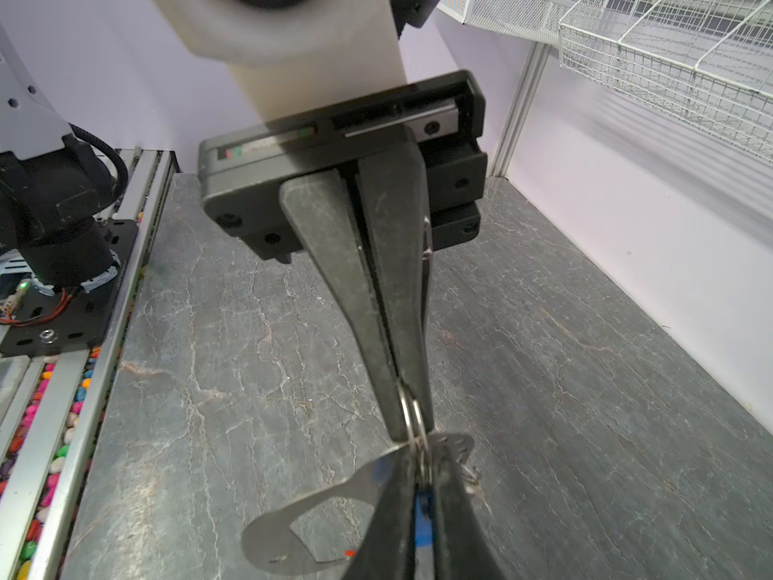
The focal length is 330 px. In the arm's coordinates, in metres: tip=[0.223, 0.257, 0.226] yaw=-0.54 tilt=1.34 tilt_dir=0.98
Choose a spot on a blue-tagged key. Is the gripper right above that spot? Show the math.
Blue-tagged key: pixel (423, 525)
Where the gripper would land: below the picture
Error right in the picture ≈ -0.003 m
Error up in the picture ≈ -0.018 m (as if seen from straight overhead; perspective puts the point's pixel above the landing spot)
Picture right, in the arm's axes = (cos(yaw), sin(yaw)) = (cos(-0.54), sin(-0.54)) = (0.858, -0.514)
Picture up, in the arm's axes = (-sin(yaw), cos(yaw)) = (0.514, 0.858)
Move = error right × picture right + error up × picture up = -0.003 × (0.858, -0.514) + (-0.018) × (0.514, 0.858) = (-0.012, -0.014) m
Goal = tip + move = (0.223, 0.257) + (-0.012, -0.014) = (0.211, 0.243) m
Length of the move = √((-0.012)² + (-0.014)²) = 0.018 m
Lined up (within 0.02 m)? 0.018 < 0.02, so yes
